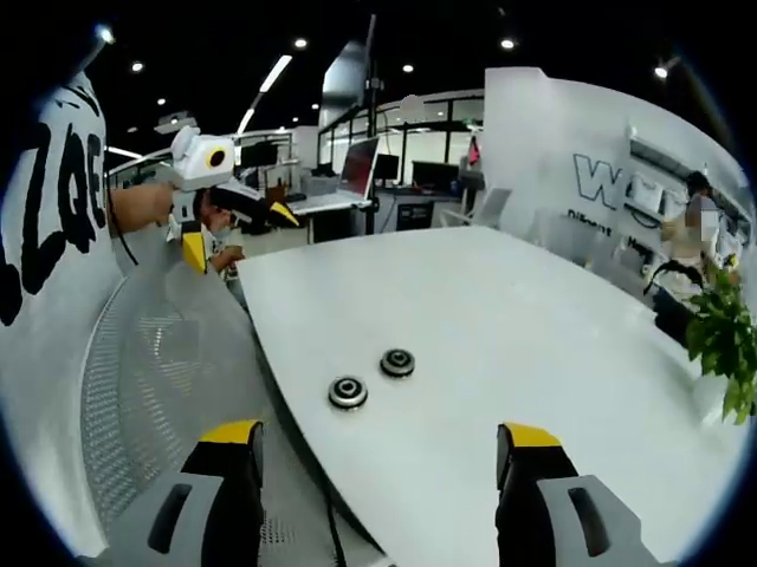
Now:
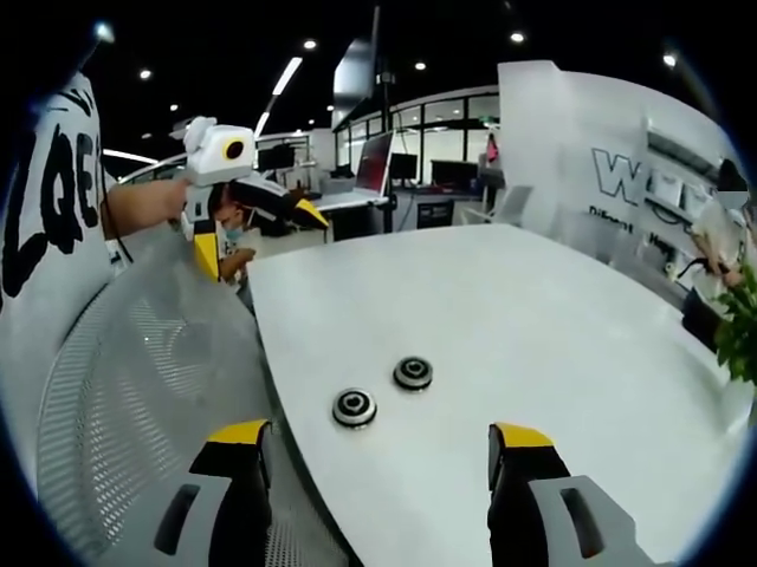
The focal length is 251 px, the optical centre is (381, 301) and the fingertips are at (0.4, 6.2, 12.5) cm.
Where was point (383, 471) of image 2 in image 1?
[376, 446]
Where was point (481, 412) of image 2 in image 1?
[466, 402]
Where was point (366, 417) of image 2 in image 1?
[358, 400]
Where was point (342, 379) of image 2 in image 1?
[335, 367]
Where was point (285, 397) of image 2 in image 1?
[284, 383]
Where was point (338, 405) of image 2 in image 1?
[334, 389]
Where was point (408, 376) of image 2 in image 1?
[394, 365]
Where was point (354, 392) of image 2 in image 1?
[348, 379]
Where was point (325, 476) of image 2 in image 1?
[324, 451]
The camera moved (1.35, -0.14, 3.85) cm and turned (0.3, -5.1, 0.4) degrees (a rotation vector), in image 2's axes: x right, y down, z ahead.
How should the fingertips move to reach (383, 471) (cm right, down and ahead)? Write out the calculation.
Match in image 1: (376, 446)
Lens distortion: too large to triangulate
Depth ≈ 18.2 cm
Right of the camera ≈ 0.2 cm
Down from the camera ≈ 14.8 cm
Offset = (right, down, depth) - fingertips = (0.2, 14.8, 18.2) - (0.4, 6.2, 12.5) = (-0.2, 8.6, 5.7) cm
If I closed now, would that point be between the fingertips? no
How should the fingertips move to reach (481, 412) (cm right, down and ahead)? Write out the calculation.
Match in image 1: (466, 402)
Lens distortion: too large to triangulate
Depth ≈ 23.4 cm
Right of the camera ≈ 10.8 cm
Down from the camera ≈ 11.9 cm
Offset = (right, down, depth) - fingertips = (10.8, 11.9, 23.4) - (0.4, 6.2, 12.5) = (10.4, 5.7, 10.9) cm
If I closed now, would that point be between the fingertips? no
